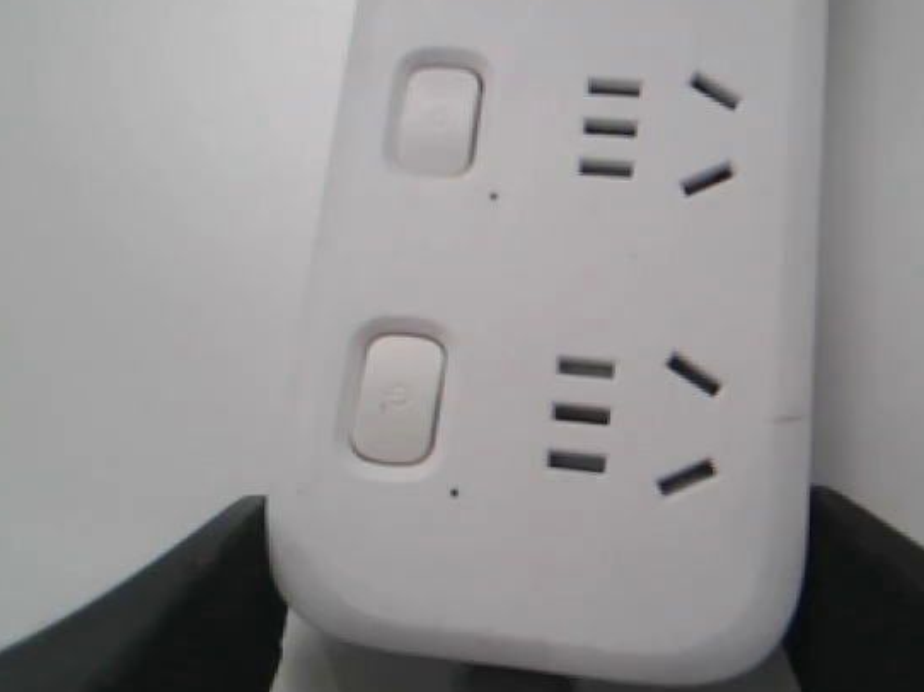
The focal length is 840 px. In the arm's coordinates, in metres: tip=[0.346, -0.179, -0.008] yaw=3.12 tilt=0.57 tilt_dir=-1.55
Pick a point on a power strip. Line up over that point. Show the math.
Power strip: at (546, 331)
Where the gripper would land: (537, 586)
Offset right in the image ≈ 0.001 m
Offset up in the image ≈ 0.034 m
Image right, in the arm's axes = (cos(yaw), sin(yaw)) = (cos(3.12), sin(3.12)) = (-1.000, 0.022)
Image up, in the arm's axes = (-sin(yaw), cos(yaw)) = (-0.022, -1.000)
Move = offset right * image right + offset up * image up = 0.001 * (-1.000, 0.022) + 0.034 * (-0.022, -1.000) = (-0.002, -0.034) m
New position = tip + move = (0.346, -0.179) + (-0.002, -0.034) = (0.344, -0.213) m
Distance to move = sqrt((-0.002)^2 + (-0.034)^2) = 0.034 m
Lined up already (within 0.02 m)? 0.034 >= 0.02, so no
